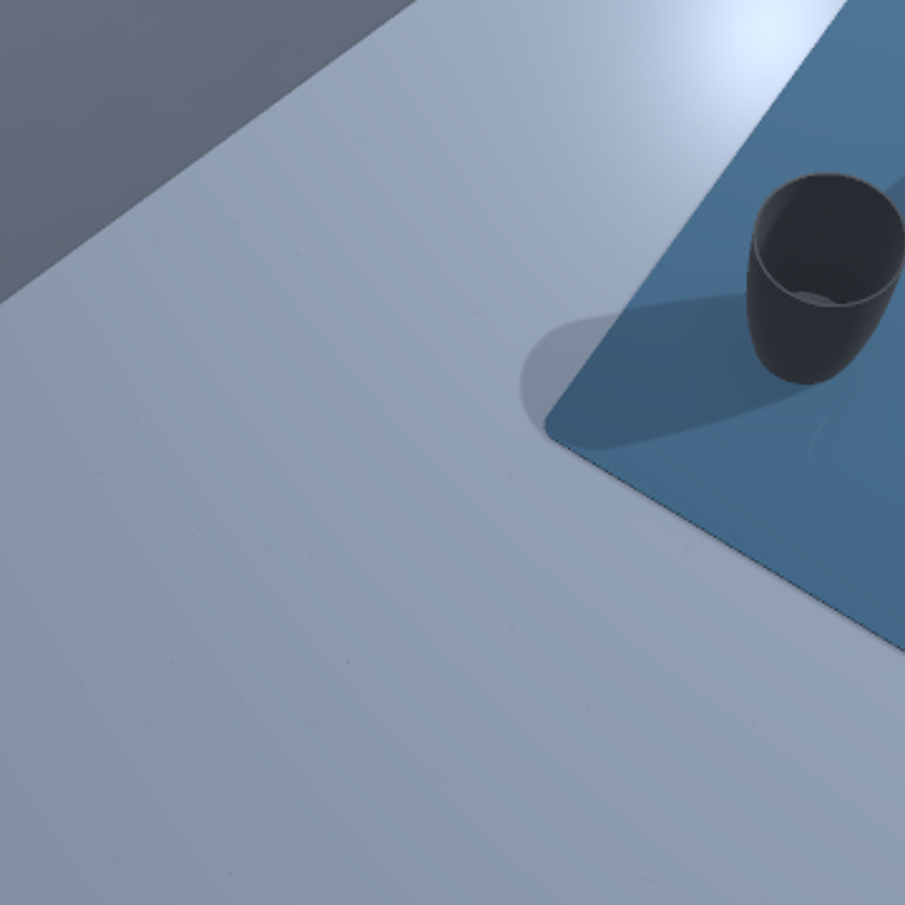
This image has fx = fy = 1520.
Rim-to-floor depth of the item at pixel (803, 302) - 0.10 m
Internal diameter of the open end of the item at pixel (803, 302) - 0.07 m
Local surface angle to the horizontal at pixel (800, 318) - 89°
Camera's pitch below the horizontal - 67°
